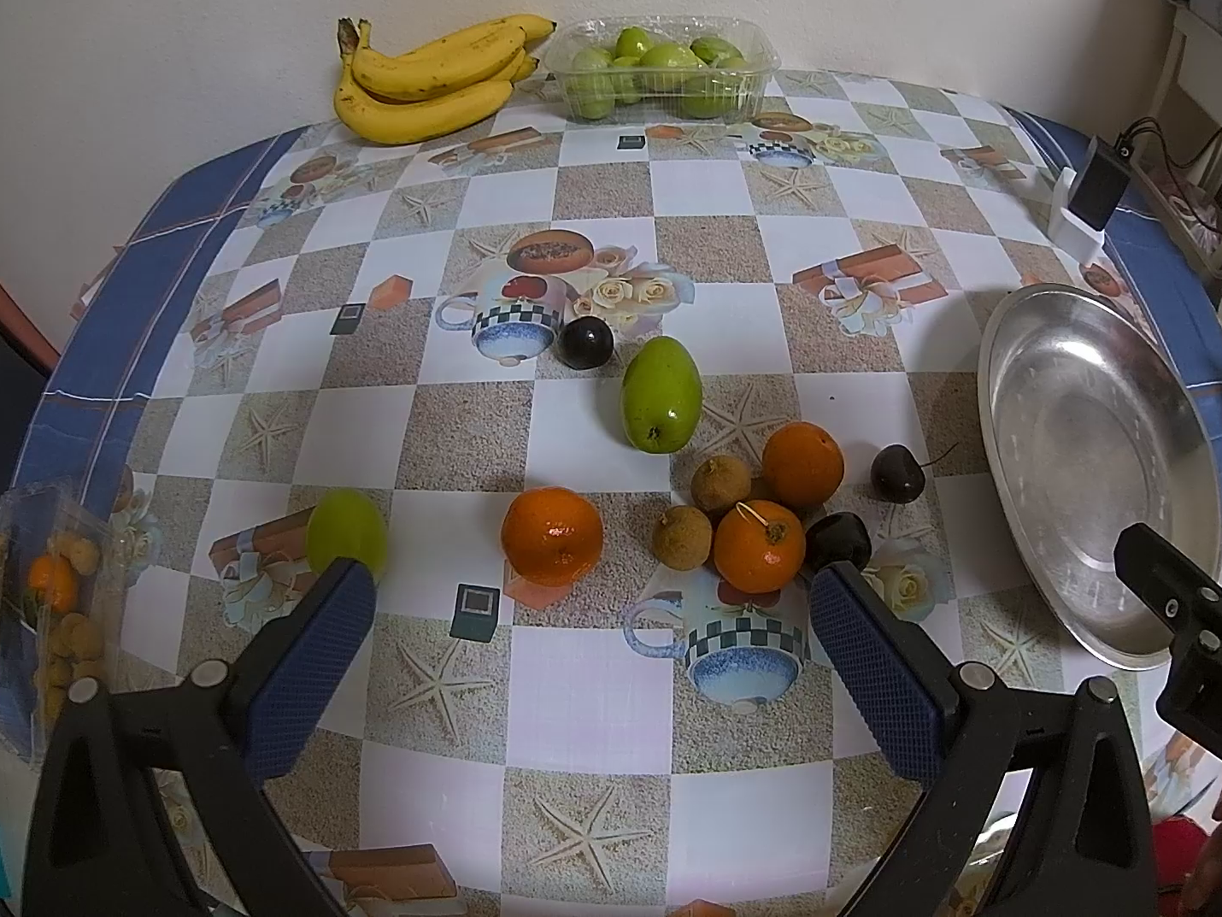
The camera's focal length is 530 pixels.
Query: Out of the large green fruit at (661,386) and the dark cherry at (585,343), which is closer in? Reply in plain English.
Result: Between the large green fruit at (661,386) and the dark cherry at (585,343), the one that comes first in depth is the large green fruit.
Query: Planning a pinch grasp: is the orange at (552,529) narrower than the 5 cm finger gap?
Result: Yes.
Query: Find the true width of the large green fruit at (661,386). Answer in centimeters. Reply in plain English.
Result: The breadth of the large green fruit at (661,386) is about 3.5 cm.
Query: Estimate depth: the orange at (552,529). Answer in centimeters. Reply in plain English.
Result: The picture puts the orange at (552,529) at a depth of 19.5 cm.
